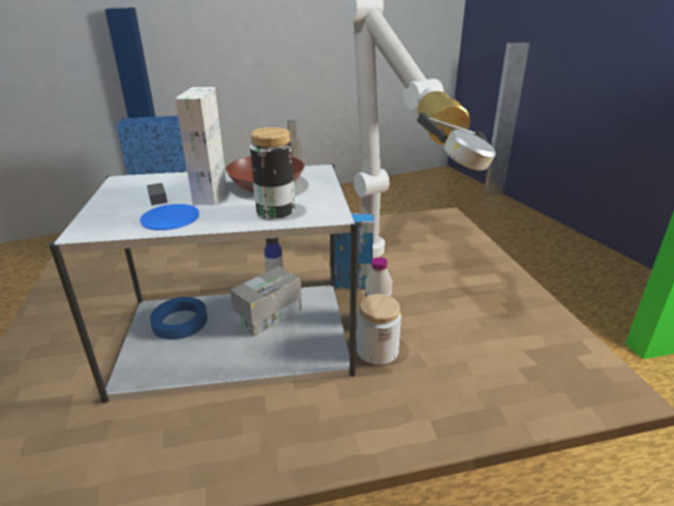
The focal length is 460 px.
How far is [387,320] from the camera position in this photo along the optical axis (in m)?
0.818

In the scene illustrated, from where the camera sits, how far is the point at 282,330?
3.062ft

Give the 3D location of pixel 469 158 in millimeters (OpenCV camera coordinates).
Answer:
(223, -158, 767)

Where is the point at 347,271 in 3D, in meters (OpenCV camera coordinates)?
(0.025, 0.042, 1.057)

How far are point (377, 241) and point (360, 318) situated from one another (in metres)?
0.398

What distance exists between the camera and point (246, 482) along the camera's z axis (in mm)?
672

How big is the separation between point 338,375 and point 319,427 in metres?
0.115

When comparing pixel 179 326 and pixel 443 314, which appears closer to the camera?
pixel 179 326

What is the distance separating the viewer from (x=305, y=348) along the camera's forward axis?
0.889 metres

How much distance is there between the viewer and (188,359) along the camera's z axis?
2.833ft

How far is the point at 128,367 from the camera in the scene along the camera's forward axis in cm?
84.6

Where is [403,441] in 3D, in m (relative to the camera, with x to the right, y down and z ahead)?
(0.103, 0.290, 0.729)

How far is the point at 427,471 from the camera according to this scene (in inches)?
27.32

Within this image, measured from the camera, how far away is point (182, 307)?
0.986 meters

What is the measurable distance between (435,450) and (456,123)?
0.576 meters

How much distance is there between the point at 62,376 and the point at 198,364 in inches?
9.79

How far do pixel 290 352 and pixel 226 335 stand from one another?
13.9cm

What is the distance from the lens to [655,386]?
2.029 meters

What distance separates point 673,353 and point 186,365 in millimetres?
2298
